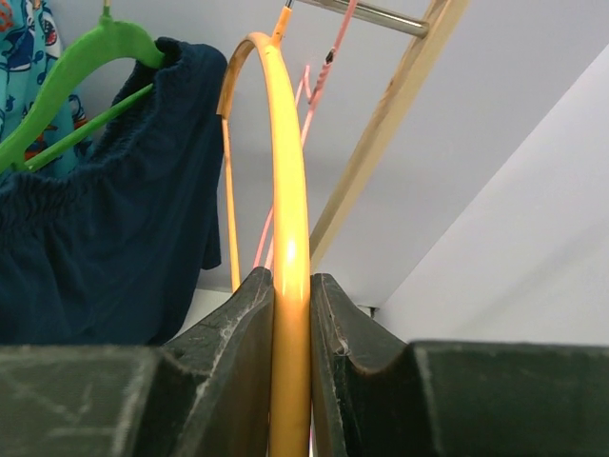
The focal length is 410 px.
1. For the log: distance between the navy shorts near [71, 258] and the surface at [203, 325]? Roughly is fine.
0.24 metres
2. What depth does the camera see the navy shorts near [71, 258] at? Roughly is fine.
0.28 metres
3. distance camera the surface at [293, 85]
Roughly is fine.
0.51 metres
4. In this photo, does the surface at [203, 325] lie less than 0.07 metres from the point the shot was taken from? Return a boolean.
false
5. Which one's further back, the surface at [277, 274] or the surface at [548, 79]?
the surface at [548, 79]
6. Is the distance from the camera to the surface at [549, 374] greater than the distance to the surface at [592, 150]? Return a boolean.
false
